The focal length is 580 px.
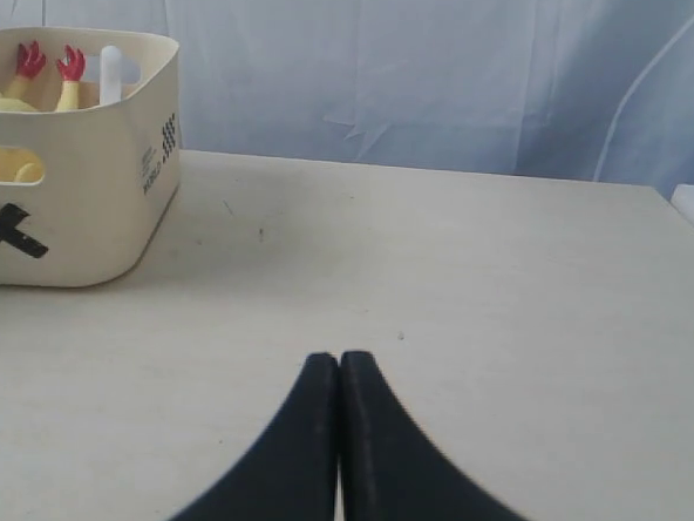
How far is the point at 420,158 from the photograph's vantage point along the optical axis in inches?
32.23

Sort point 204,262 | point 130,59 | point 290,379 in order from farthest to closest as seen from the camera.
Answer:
point 130,59, point 204,262, point 290,379

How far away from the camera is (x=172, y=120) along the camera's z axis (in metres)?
0.536

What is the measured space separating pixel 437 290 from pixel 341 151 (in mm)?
395

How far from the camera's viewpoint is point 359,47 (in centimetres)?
73.8

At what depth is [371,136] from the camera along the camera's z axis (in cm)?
80.7

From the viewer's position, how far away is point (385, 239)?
546 mm

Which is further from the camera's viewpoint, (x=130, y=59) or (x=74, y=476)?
(x=130, y=59)

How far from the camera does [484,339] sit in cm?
43.3

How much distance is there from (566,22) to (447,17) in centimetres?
14.4

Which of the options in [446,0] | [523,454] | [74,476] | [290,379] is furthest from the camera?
[446,0]

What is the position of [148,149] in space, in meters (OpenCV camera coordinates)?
(-0.158, -0.088, 0.456)

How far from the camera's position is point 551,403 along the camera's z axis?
385mm

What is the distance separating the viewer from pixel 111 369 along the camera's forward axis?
0.379 metres

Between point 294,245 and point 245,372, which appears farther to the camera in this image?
point 294,245

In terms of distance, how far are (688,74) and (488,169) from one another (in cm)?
26.6

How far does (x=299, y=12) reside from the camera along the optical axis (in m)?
0.719

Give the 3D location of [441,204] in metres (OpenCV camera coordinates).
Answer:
(0.101, -0.060, 0.619)

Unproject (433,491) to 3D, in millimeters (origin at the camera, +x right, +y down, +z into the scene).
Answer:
(10, 27, 70)

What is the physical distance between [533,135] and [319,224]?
0.382m

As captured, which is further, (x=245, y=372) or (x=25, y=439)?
(x=245, y=372)

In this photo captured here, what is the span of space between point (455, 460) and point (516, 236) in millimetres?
289

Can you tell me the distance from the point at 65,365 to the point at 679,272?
0.514m
